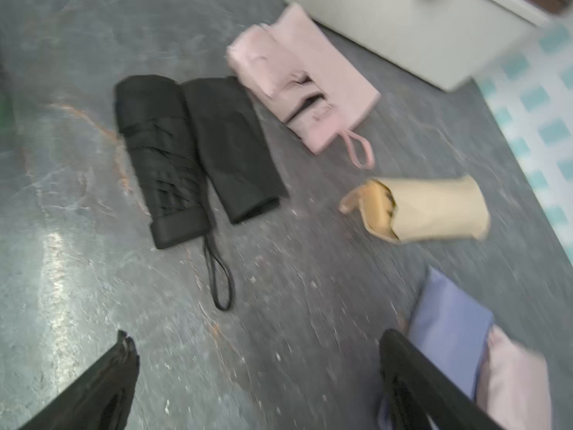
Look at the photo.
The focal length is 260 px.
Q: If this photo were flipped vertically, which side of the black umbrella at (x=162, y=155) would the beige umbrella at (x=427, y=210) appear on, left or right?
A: right
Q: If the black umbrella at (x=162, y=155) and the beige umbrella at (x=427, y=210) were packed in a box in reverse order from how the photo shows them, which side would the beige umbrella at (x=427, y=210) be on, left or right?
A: left
